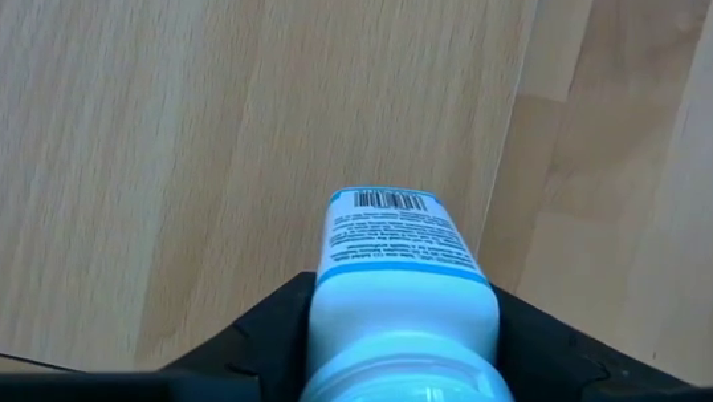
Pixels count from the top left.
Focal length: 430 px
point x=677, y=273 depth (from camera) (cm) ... 18.8
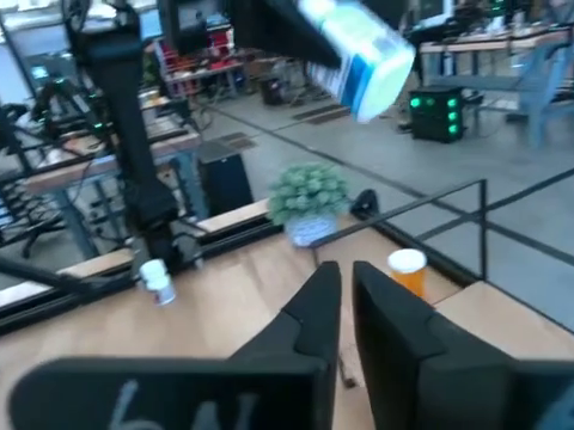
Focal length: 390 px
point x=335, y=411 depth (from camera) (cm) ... 38.1
